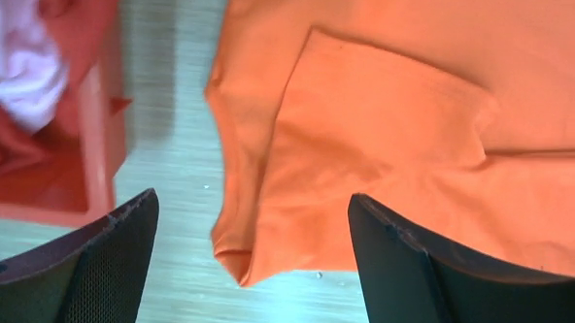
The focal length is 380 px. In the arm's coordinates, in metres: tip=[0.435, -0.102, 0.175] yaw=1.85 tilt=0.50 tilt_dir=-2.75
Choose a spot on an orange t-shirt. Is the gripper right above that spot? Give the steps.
Orange t-shirt: pixel (394, 64)
Going straight down, the gripper lands at: (270, 100)
Gap right in the picture ≈ 0.091 m
Gap up in the picture ≈ 0.029 m
Picture right, in the arm's axes = (cos(yaw), sin(yaw)) = (cos(1.85), sin(1.85)) = (-0.276, 0.961)
Picture up, in the arm's axes = (-sin(yaw), cos(yaw)) = (-0.961, -0.276)
Move = gap right × picture right + gap up × picture up = 0.091 × (-0.276, 0.961) + 0.029 × (-0.961, -0.276) = (-0.053, 0.079) m
Goal = tip + move = (0.435, -0.102) + (-0.053, 0.079) = (0.382, -0.023) m
Length of the move = √((-0.053)² + 0.079²) = 0.095 m
Lined up (within 0.02 m)? 0.095 ≥ 0.02, so no
